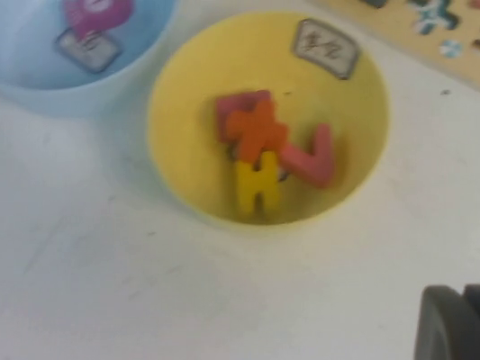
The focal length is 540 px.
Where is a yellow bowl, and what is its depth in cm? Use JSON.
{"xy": [243, 54], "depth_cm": 30.9}
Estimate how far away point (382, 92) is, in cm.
27.4
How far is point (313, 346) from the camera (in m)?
0.27
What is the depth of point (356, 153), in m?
0.29
